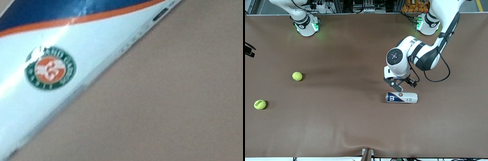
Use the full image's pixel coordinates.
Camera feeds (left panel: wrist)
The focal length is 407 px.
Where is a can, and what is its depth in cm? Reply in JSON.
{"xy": [56, 38], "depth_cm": 22.6}
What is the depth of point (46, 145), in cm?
34.2
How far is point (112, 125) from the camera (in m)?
0.322
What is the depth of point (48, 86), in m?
0.244
